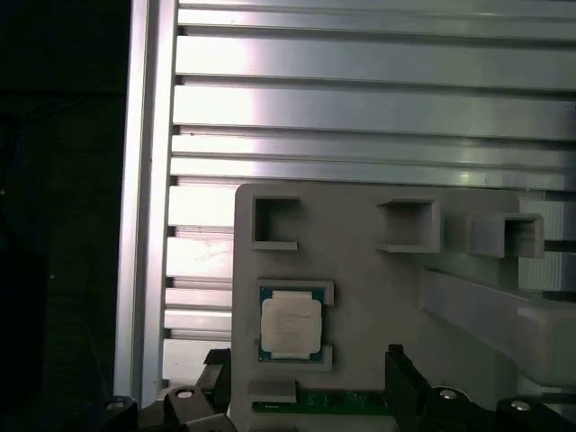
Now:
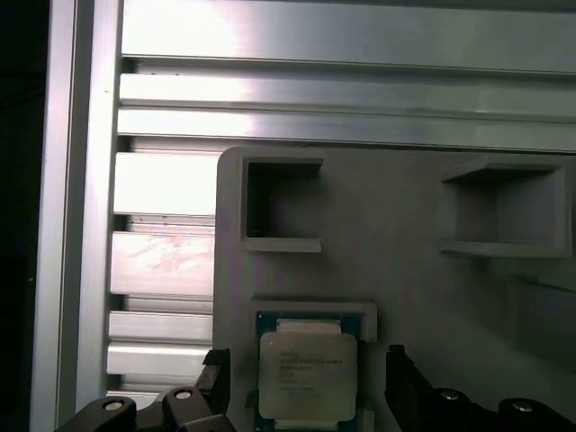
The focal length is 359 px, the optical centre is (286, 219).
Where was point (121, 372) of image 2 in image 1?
[173, 326]
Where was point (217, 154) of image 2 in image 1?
[234, 187]
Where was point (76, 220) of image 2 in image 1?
[143, 230]
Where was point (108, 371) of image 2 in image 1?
[165, 326]
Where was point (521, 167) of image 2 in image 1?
[413, 200]
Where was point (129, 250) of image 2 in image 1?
[177, 249]
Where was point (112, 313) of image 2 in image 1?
[167, 289]
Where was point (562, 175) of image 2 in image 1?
[437, 205]
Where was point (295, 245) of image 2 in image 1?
[282, 245]
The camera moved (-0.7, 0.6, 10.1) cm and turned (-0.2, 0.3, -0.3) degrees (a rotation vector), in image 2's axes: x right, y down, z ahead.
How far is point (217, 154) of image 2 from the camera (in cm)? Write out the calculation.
Match in image 1: (234, 187)
Lens distortion: small
Without the rotation = (234, 187) rotated by (0.2, -0.3, 0.3) degrees = (232, 185)
Shift in y = 185 - 154 = 31 px
Pixels from centre = 185 - 219 = -34 px
Depth = (focal length · move down - pixels from centre · move ahead) / shift = (359 · 0.6 - (-34) · 10.1) / 31 = (215.4 - (-343.4)) / 31 = 558.8 / 31 = 18.0 cm
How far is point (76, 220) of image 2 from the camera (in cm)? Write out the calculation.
Match in image 1: (143, 230)
Lens distortion: small
Without the rotation = (143, 230) rotated by (0.2, -0.3, 0.3) degrees = (141, 228)
Shift in x = 141 - 76 = 65 px
Pixels from centre = 141 - 286 = -145 px
Depth = (focal length · move right - pixels from centre · move ahead) / shift = (359 · (-0.7) - (-145) · 10.1) / 65 = (-251.3 - (-1464.5)) / 65 = 1213.2 / 65 = 18.7 cm
